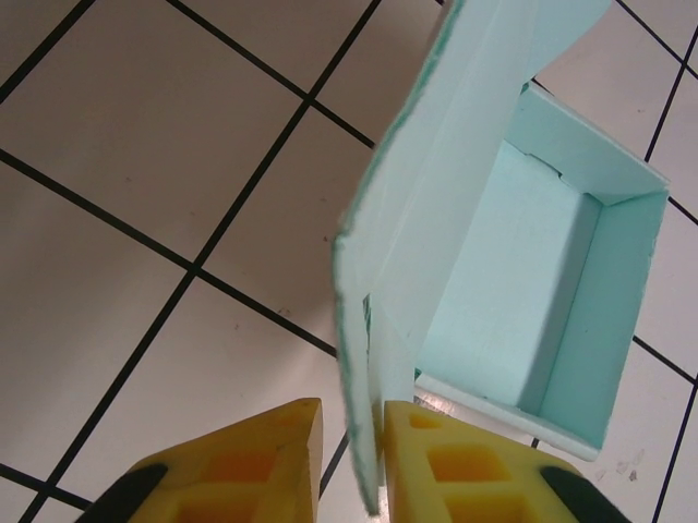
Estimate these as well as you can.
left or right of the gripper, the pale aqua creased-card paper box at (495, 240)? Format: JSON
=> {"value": "right"}
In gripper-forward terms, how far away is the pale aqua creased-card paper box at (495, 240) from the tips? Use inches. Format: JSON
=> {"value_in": 5.9}
